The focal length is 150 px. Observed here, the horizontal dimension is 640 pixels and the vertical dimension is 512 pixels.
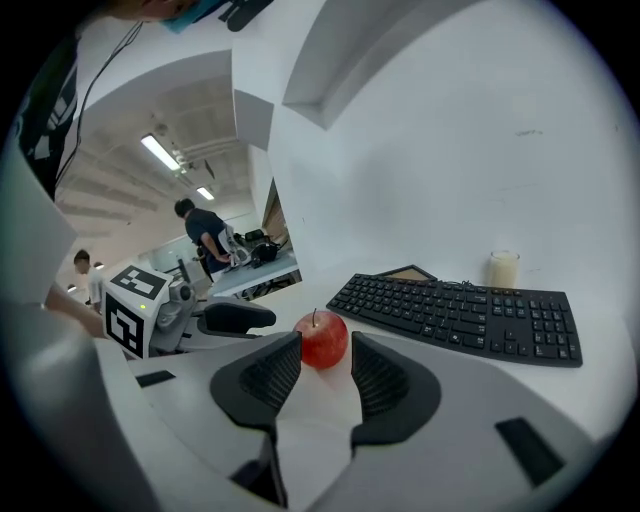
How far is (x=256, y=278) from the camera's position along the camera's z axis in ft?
3.26

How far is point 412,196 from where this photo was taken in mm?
342

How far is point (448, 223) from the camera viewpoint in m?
0.28

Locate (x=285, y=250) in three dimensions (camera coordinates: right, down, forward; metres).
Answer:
(-0.368, -0.068, 1.500)

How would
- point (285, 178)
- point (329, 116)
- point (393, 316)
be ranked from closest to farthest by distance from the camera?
1. point (393, 316)
2. point (329, 116)
3. point (285, 178)

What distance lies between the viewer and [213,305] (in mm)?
175

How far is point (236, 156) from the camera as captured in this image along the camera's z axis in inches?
121.04

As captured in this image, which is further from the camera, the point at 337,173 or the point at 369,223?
the point at 337,173

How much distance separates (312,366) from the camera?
175mm

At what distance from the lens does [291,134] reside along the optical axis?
1.655 ft

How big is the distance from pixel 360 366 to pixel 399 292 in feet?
0.72

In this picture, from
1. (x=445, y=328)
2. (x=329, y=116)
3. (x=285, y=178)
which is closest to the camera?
(x=445, y=328)

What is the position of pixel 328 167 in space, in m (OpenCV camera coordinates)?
(0.027, -0.376, 0.577)

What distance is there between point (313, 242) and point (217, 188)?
550.0 centimetres

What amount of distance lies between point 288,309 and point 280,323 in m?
0.06

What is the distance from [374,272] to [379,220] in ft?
0.57

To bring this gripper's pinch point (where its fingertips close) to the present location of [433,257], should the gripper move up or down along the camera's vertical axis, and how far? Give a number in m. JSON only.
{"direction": "up", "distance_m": 0.052}

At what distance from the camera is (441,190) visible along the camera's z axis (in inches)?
10.57

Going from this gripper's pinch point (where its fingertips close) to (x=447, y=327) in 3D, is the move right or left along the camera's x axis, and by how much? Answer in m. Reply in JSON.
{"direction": "right", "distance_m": 0.185}

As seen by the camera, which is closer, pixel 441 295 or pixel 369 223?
pixel 441 295

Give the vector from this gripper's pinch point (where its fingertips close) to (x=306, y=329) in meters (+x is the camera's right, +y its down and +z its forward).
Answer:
(-0.013, 0.041, 0.078)

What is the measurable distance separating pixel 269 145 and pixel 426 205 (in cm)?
88.1

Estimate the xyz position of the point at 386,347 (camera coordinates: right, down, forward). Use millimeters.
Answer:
(39, 55, 80)

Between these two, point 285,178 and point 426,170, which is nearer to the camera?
point 426,170

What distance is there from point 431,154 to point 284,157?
54.8cm

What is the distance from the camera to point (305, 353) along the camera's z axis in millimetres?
171

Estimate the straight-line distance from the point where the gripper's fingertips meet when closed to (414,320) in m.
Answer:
0.19
